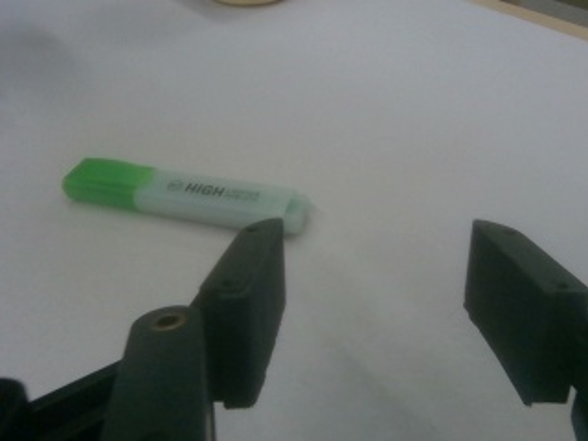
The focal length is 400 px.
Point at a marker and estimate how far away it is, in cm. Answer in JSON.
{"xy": [223, 203], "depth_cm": 18.8}
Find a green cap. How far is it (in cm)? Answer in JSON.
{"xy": [105, 180], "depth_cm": 19.4}
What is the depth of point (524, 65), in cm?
31.9
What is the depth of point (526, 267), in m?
0.078
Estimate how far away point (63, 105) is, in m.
0.257
